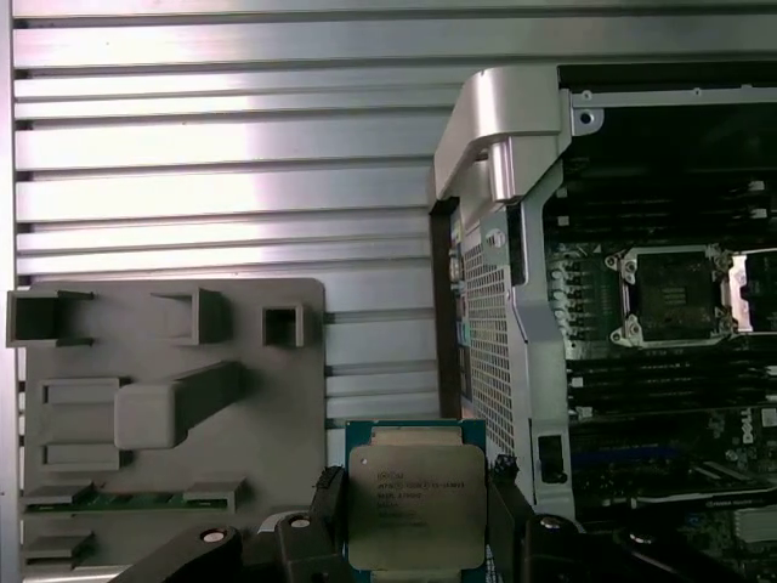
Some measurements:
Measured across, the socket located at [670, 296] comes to 6 centimeters.
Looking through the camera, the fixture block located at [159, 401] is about 22 centimeters away.
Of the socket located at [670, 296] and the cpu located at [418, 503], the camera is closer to the cpu.
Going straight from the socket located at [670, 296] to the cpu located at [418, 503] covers 30 centimeters.
